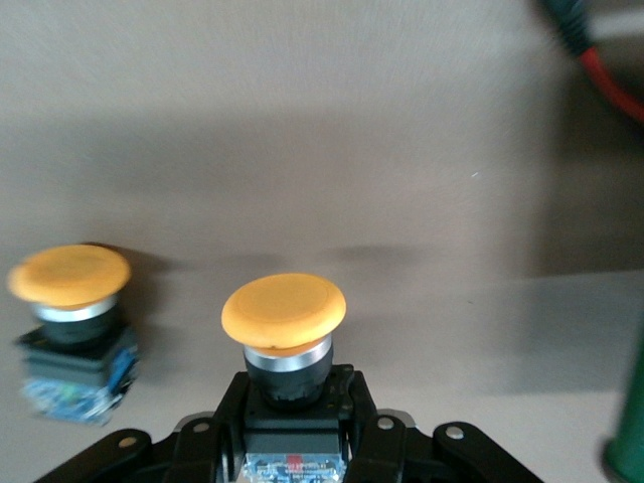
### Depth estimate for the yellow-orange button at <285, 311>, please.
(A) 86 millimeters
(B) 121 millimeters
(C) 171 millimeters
(B)

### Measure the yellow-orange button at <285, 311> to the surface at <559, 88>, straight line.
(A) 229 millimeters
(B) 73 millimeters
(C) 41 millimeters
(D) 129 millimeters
(D)

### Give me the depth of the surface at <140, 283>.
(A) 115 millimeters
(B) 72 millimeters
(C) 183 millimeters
(C)

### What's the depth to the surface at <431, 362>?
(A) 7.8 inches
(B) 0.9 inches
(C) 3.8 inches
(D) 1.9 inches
(A)

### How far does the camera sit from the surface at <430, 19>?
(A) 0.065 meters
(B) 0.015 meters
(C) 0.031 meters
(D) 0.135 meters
(D)

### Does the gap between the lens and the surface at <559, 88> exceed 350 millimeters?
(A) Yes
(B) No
(B)

